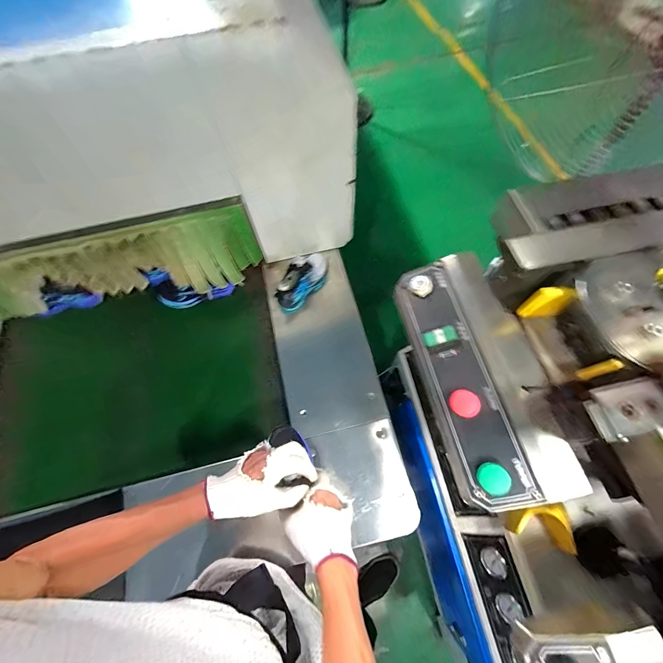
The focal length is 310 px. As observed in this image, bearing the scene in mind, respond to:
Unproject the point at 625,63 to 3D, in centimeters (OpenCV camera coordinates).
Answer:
(69.1, -63.0, 72.3)

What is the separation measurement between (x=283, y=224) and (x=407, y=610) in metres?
1.49

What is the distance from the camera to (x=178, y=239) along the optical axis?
747mm

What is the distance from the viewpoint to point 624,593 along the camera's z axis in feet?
1.82

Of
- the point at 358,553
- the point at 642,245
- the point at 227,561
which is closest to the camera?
the point at 642,245

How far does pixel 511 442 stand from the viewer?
47.1 cm

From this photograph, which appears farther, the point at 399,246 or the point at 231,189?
the point at 399,246

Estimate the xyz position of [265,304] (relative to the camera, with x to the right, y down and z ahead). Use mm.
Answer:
(-197, -82, 922)

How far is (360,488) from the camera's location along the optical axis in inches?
27.01

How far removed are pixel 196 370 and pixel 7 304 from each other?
509 mm

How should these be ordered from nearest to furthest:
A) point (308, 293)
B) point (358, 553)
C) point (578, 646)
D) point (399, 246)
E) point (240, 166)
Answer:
point (578, 646) → point (240, 166) → point (308, 293) → point (358, 553) → point (399, 246)

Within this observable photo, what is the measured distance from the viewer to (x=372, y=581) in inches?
44.47

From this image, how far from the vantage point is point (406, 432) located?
1087 mm

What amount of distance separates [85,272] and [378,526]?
930 mm

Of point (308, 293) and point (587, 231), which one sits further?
point (308, 293)

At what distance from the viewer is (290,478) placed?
1.569 feet

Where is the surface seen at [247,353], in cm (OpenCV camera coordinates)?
(-25.1, 6.5, 92.3)

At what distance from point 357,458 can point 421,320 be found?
14.15 inches

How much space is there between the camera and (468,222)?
2032mm

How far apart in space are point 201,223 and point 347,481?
703 millimetres

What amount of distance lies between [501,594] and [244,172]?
3.385 ft

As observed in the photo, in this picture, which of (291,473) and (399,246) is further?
(399,246)

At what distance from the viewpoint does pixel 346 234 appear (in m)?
0.89
